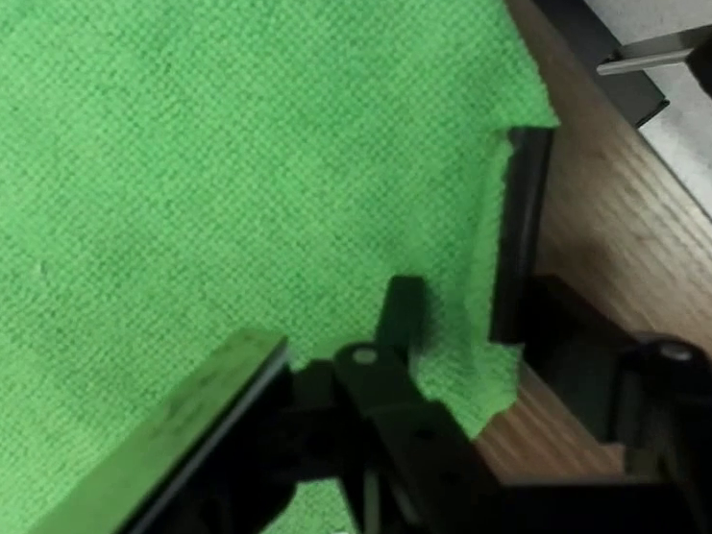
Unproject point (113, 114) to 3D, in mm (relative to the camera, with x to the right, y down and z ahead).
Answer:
(-53, -33, 153)

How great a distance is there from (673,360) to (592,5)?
2.791ft

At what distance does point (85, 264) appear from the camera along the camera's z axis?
163 millimetres

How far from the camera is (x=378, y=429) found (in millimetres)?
101

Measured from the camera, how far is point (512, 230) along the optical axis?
155 millimetres

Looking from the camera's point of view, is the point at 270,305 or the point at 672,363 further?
the point at 270,305

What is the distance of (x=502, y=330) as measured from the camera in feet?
0.513

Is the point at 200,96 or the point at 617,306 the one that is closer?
the point at 200,96

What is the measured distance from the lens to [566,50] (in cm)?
16.3

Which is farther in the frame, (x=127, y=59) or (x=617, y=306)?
(x=617, y=306)

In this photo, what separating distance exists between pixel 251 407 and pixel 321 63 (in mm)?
76

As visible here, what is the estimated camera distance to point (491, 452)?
9.3cm

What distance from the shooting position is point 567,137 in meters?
0.165

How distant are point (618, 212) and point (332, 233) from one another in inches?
2.73

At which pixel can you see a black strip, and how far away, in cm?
(522, 236), 15.4 cm

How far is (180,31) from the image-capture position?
0.487 feet

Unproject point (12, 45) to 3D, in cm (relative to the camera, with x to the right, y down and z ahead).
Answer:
(-7.4, -4.8, 15.1)

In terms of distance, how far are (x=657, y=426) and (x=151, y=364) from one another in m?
0.114

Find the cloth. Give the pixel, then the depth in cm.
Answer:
[133, 140], 15.5 cm
